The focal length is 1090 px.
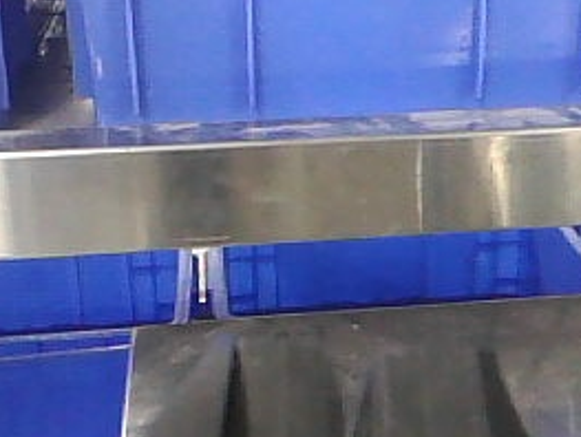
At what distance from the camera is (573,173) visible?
0.593 metres

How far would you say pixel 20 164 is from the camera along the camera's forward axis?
22.35 inches

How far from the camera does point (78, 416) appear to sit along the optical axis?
45.27 inches

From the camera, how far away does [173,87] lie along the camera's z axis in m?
0.628

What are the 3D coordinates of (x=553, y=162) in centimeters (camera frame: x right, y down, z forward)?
(14.4, -3.1, 59.0)

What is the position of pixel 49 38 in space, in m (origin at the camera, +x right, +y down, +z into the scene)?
(-0.178, -0.134, 0.809)

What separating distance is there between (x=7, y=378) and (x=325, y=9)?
660 millimetres

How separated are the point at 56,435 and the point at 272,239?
2.122 feet

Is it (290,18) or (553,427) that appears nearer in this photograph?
(553,427)

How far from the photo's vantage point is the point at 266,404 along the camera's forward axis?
0.346ft

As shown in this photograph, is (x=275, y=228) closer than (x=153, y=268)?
Yes

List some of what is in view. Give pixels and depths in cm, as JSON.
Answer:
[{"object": "shelf rail", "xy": [308, 186], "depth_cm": 58.5}]

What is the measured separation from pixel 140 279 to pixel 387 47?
835 millimetres

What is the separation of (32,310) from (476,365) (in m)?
1.355

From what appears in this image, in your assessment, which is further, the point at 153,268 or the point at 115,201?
the point at 153,268

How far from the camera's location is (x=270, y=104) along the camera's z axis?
635 millimetres

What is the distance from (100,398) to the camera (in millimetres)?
1144

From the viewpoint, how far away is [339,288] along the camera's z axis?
48.20 inches
